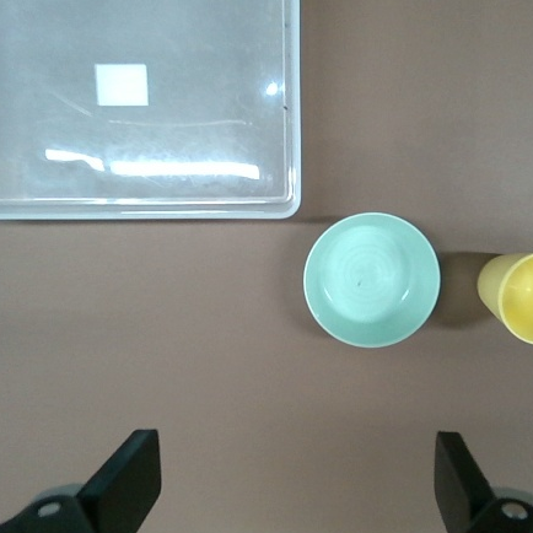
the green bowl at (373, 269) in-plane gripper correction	2.2 inches to the right, 1.8 inches up
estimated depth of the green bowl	17.9 inches
